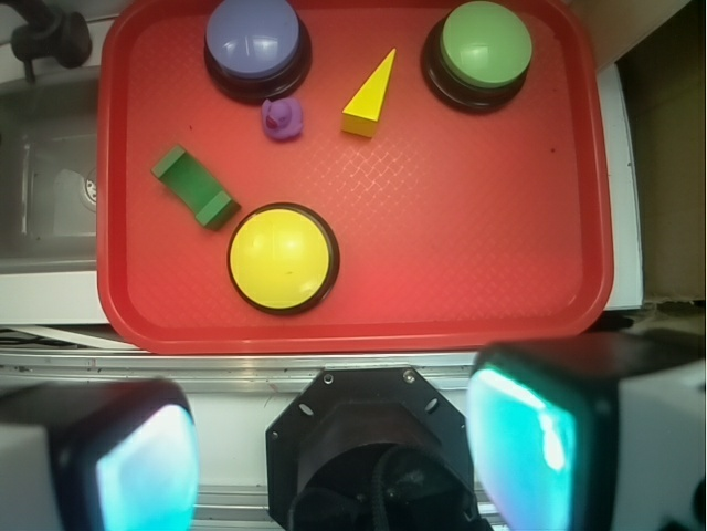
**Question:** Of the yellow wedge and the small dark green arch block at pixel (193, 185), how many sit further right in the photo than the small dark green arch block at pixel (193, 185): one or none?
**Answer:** One.

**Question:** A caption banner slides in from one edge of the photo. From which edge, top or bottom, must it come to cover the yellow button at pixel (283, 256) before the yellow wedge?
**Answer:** Bottom.

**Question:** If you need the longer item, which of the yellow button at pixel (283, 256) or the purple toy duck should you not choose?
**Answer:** The purple toy duck.

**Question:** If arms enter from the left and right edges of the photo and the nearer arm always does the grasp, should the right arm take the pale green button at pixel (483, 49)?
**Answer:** Yes.

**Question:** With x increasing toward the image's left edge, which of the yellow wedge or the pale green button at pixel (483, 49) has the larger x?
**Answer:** The yellow wedge.

